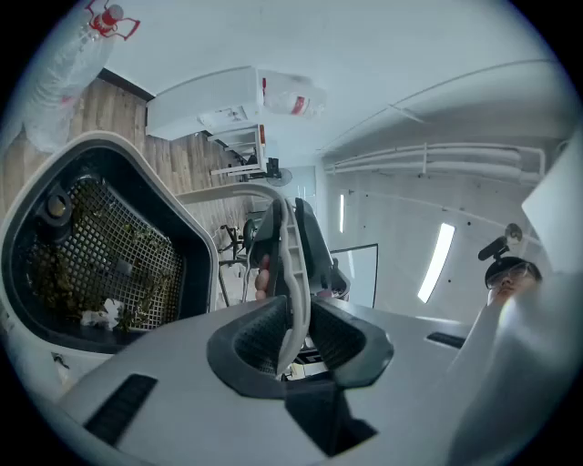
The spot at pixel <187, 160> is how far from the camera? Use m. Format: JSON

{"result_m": 1.11}

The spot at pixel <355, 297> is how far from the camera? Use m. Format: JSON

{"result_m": 1.12}

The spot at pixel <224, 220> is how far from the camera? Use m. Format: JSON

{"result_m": 2.08}

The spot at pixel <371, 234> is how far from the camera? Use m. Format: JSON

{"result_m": 4.05}

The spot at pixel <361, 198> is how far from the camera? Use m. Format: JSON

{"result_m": 4.23}

